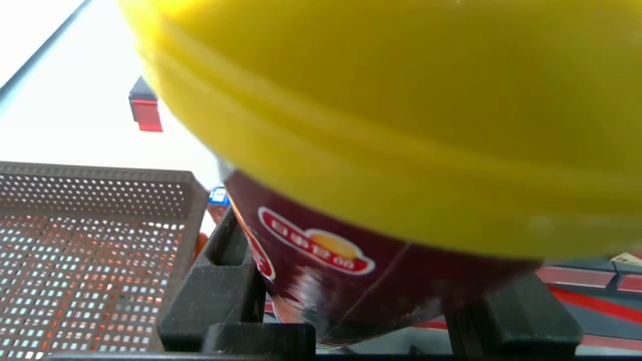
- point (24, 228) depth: 428 mm.
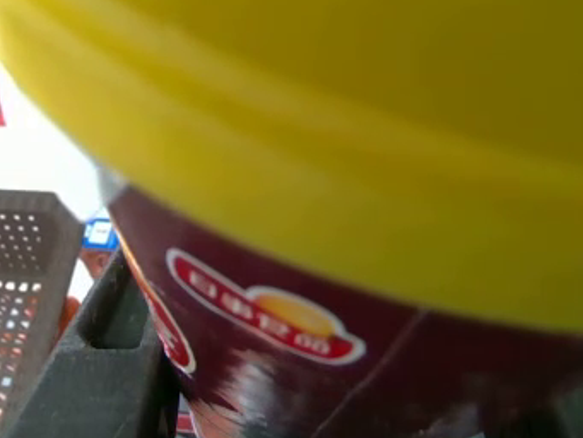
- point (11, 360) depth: 405 mm.
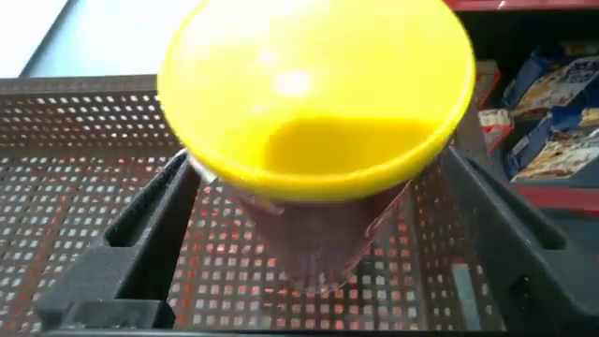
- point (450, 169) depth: 117 mm.
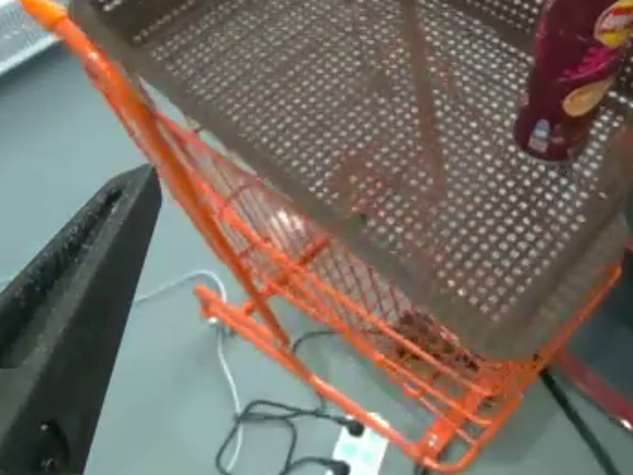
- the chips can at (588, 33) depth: 404 mm.
